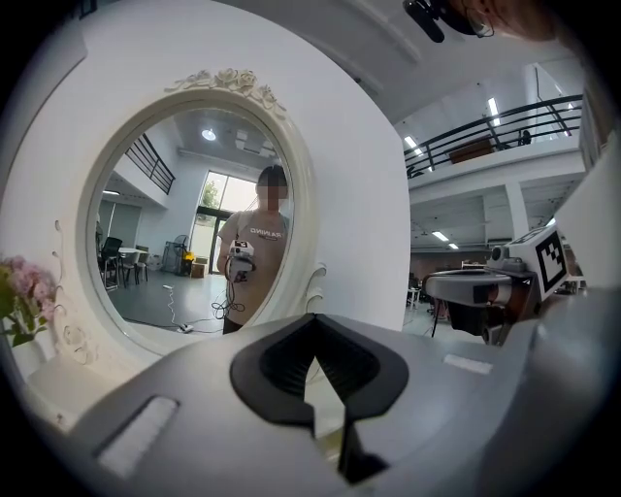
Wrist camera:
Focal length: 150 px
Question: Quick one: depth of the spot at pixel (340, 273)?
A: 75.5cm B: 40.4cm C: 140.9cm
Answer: B: 40.4cm

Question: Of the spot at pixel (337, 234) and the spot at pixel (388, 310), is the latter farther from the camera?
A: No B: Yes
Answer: B: Yes

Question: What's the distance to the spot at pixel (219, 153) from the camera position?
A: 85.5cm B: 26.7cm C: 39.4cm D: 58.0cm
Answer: B: 26.7cm

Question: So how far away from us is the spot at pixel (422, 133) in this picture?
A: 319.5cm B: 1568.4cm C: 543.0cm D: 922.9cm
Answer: A: 319.5cm

